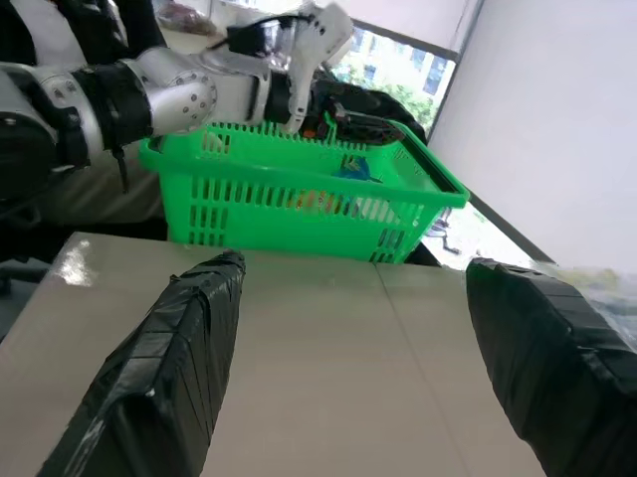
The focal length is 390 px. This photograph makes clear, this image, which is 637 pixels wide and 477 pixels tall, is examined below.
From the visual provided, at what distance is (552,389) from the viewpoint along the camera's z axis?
2.59 inches

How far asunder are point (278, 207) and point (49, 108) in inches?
10.06

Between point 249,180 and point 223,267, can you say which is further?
point 249,180

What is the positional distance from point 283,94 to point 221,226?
0.173m

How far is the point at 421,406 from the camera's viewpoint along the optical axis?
0.352m

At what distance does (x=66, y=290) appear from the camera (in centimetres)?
38.2

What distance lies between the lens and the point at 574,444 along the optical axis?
0.064m

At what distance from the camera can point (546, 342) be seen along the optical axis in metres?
0.067

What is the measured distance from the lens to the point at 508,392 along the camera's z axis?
0.080m

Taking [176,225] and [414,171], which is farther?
[414,171]

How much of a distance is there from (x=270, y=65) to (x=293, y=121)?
60 mm

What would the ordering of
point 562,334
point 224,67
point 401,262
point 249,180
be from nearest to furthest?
point 562,334 → point 224,67 → point 249,180 → point 401,262

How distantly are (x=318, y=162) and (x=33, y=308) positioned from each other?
0.526 metres

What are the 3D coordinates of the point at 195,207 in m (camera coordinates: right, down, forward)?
(-0.133, -0.035, 0.443)

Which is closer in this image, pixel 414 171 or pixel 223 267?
pixel 223 267

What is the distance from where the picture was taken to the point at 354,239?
0.520m

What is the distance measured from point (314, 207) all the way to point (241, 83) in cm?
17.5

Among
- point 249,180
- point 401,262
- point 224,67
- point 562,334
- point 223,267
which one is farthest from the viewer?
point 401,262

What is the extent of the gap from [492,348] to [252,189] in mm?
378

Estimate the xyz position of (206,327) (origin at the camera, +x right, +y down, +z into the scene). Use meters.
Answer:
(-0.020, 0.016, 0.072)

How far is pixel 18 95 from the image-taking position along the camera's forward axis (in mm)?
232

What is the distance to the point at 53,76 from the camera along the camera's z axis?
25.3 cm

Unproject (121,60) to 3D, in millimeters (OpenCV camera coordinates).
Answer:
(-145, -135, 293)
